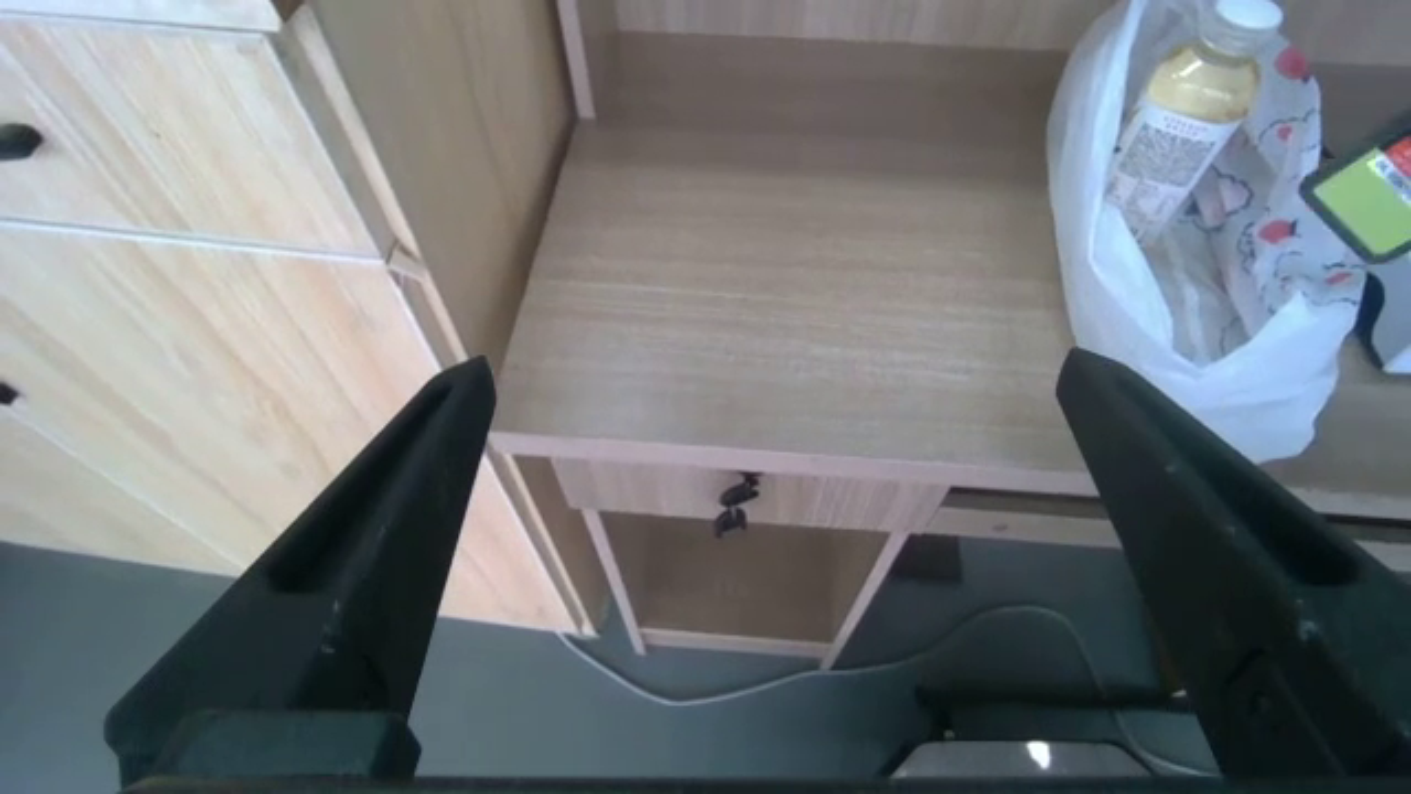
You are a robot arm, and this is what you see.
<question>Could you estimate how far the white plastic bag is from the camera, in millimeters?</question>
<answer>500 millimetres</answer>
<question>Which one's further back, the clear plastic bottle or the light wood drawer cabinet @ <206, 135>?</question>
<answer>the clear plastic bottle</answer>
